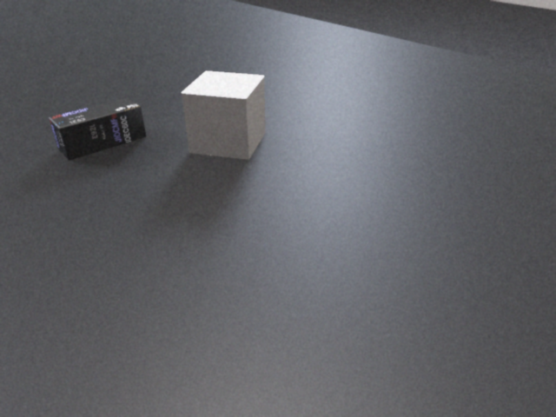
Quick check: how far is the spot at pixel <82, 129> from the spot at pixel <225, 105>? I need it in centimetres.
approximately 13 centimetres
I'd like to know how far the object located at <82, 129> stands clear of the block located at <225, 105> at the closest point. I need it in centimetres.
approximately 5 centimetres
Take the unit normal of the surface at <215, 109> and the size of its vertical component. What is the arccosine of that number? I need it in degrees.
approximately 90 degrees
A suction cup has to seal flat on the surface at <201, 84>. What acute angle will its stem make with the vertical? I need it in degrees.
approximately 0 degrees
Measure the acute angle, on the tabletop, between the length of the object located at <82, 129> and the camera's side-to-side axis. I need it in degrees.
approximately 39 degrees
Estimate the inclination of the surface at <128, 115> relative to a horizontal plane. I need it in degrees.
approximately 90 degrees
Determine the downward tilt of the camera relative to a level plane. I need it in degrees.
approximately 35 degrees
